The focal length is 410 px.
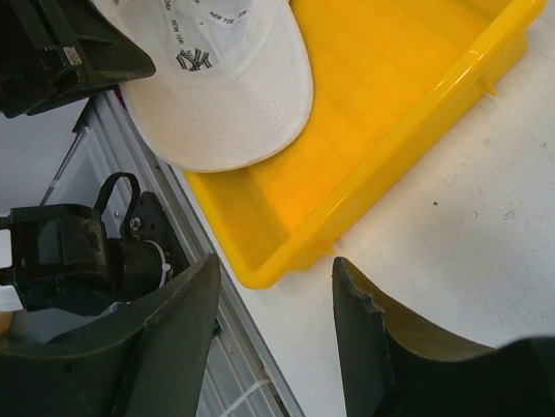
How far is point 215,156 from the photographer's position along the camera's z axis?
33.9 cm

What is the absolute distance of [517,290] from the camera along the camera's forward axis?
8.93 inches

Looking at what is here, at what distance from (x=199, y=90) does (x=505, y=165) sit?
0.807 feet

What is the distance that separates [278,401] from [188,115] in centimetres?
24.6

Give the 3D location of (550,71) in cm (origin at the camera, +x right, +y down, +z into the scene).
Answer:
(16.4, -8.2, 23.7)

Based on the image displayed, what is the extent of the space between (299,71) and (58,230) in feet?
0.778

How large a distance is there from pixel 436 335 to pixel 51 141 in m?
0.666

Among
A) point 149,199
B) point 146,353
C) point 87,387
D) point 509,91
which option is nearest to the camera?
point 87,387

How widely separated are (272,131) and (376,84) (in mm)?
94

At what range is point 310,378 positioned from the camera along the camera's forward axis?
0.303 m

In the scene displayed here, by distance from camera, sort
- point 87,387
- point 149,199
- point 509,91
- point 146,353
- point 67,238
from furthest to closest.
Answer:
point 149,199, point 67,238, point 509,91, point 146,353, point 87,387

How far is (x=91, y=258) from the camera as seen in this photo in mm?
335

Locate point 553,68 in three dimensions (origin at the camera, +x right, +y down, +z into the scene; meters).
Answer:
(0.165, -0.084, 0.236)

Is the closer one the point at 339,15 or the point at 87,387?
the point at 87,387

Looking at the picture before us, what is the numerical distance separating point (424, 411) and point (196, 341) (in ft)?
0.247

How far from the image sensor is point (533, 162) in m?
0.234

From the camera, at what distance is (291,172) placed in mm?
347

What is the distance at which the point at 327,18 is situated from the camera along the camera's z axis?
1.157ft

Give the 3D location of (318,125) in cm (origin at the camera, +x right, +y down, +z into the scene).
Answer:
(3.5, -6.9, 33.8)

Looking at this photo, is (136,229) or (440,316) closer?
(440,316)

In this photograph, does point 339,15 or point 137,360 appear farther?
point 339,15

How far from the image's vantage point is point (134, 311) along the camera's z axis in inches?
3.64

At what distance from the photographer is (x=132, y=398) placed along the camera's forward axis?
68 mm
